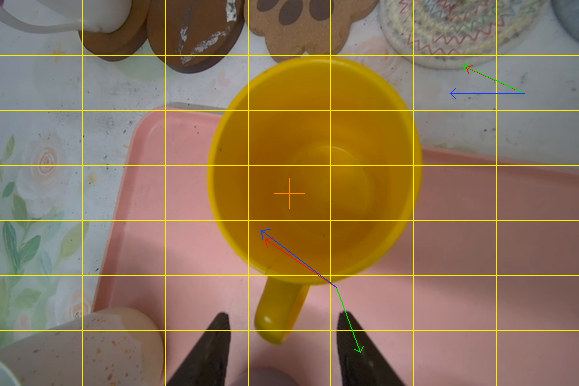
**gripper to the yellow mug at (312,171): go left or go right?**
right

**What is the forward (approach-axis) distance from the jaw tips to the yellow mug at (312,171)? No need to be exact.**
approximately 10 centimeters

